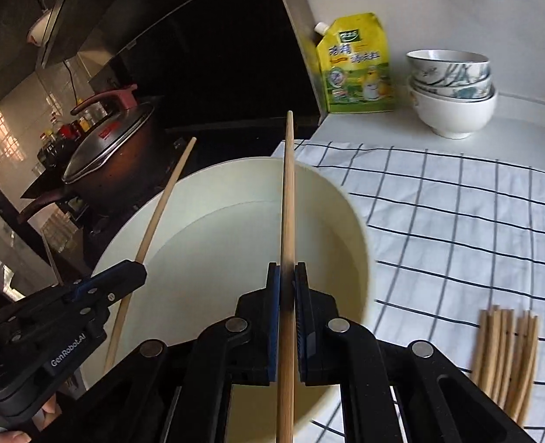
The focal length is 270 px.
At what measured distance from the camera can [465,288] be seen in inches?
7.33

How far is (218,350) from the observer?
0.07 meters

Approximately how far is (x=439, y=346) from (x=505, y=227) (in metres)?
0.14

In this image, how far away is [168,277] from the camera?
0.948ft

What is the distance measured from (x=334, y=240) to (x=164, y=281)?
0.635 feet

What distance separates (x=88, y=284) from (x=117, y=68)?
0.76 metres

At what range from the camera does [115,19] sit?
18.19 inches

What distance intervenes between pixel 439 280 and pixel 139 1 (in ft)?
2.39

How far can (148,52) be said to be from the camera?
0.51 meters

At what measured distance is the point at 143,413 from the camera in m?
0.05

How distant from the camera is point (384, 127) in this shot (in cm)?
38.0

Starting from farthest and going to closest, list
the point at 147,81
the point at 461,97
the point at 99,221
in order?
the point at 147,81 > the point at 99,221 > the point at 461,97

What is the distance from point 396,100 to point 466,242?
0.29m

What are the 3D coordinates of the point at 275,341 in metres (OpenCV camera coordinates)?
(0.001, 0.037, 0.078)

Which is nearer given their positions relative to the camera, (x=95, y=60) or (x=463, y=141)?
(x=463, y=141)

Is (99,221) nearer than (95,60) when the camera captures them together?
Yes

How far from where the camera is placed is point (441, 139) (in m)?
0.32

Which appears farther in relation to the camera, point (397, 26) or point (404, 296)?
point (397, 26)

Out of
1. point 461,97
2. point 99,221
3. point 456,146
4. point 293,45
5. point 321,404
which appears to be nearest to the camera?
point 321,404

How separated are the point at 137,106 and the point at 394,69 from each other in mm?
426

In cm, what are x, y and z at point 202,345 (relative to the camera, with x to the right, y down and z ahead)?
(-2.0, 3.6, 7.0)

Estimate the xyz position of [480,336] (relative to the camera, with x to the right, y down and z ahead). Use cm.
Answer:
(16.4, 9.5, 15.2)

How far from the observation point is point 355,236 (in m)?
0.20
